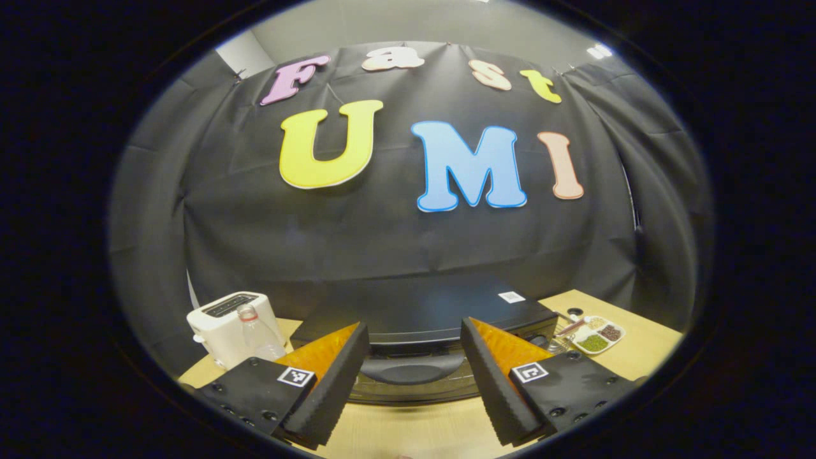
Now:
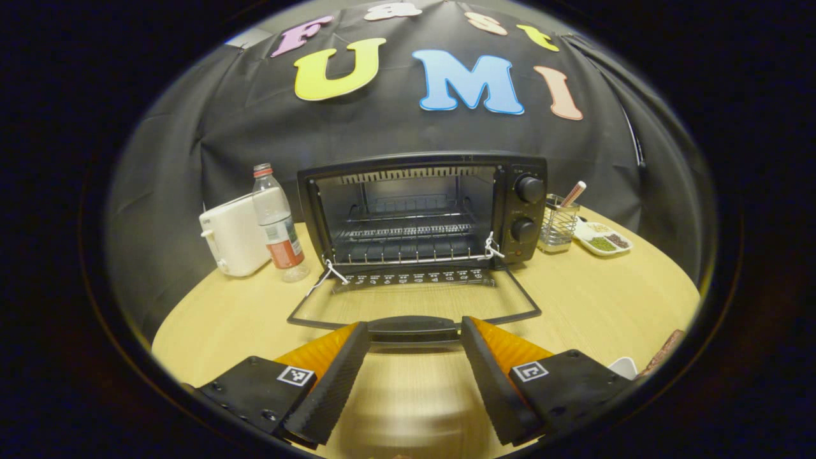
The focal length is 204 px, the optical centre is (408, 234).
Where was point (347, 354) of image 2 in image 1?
on the gripper
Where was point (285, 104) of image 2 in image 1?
[271, 184]
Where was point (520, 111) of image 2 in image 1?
[522, 201]
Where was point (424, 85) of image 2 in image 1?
[423, 175]
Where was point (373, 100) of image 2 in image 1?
[366, 192]
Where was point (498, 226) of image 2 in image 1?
hidden
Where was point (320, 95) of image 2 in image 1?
[308, 182]
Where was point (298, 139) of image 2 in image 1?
[283, 232]
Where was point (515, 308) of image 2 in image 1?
hidden
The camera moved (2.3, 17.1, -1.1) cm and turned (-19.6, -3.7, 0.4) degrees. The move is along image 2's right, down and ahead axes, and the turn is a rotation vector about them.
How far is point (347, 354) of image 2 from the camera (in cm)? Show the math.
In image 1: it moves with the camera, so can't triangulate
Depth by eye ~ 9.3 cm
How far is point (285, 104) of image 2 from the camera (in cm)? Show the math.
In image 1: (271, 184)
Lens distortion: too large to triangulate
Depth by eye ~ 46.8 cm
